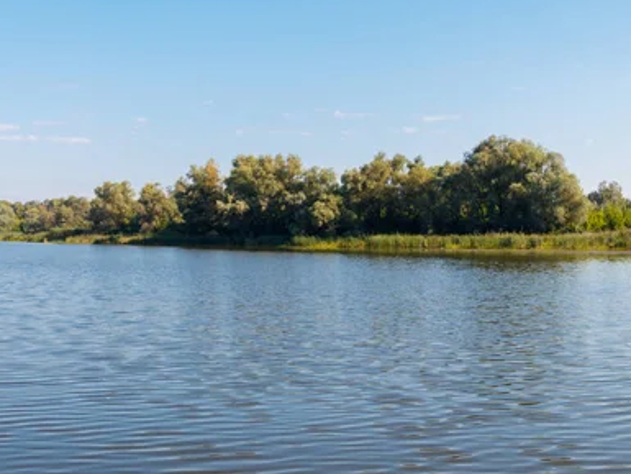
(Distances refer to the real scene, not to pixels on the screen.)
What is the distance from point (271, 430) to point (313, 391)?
2223 mm

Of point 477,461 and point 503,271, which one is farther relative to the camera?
point 503,271

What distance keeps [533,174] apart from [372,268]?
105 ft

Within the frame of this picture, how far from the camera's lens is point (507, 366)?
13384 millimetres

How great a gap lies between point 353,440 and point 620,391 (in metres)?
4.76

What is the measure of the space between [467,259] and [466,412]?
40766 millimetres

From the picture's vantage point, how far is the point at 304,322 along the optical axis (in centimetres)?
1931

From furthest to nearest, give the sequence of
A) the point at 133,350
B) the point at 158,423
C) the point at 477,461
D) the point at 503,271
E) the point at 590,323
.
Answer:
the point at 503,271 → the point at 590,323 → the point at 133,350 → the point at 158,423 → the point at 477,461

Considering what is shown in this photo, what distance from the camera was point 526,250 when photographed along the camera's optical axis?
61.7 metres

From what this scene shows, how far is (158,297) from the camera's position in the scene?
2605 cm

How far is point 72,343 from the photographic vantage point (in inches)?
620

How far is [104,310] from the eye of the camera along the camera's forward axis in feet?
71.5

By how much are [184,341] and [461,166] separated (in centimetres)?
6517

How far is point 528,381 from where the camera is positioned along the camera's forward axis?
1211 centimetres

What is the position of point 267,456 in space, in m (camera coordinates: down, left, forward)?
(2.25, 0.49, 8.04)

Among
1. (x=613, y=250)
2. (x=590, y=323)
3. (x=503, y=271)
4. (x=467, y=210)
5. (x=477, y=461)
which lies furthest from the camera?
(x=467, y=210)

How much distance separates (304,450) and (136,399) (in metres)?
3.41

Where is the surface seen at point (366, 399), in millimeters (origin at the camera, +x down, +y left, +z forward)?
(2212, -693, 10692)

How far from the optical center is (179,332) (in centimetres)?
1757

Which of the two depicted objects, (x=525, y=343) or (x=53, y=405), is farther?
(x=525, y=343)

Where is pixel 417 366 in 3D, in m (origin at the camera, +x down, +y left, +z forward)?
(2.20, -1.72, 13.30)

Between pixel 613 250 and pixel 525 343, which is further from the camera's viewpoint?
pixel 613 250

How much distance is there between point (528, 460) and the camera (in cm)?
789
